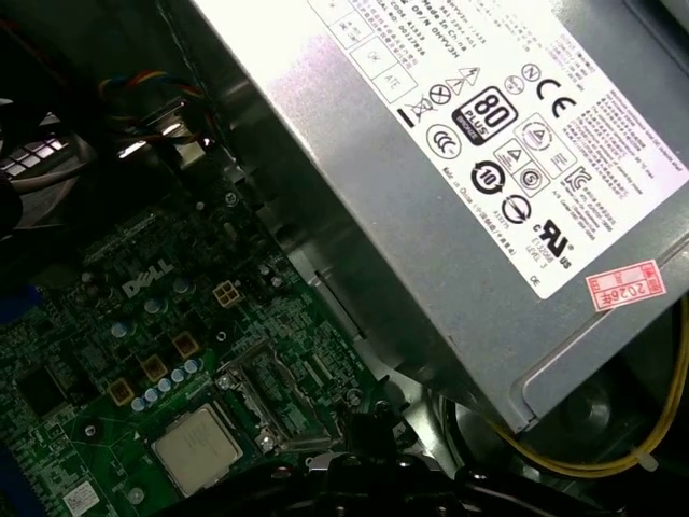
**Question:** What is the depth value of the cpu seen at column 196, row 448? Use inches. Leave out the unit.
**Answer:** 7.8

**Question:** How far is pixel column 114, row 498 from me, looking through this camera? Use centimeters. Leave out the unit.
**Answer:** 19.8

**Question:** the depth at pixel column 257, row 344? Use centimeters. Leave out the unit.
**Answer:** 21.4

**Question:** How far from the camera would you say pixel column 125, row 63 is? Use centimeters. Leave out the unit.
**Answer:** 14.8

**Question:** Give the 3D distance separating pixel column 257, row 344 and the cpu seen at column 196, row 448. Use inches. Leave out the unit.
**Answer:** 2.2

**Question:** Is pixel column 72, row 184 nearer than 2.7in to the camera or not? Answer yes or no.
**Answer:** no

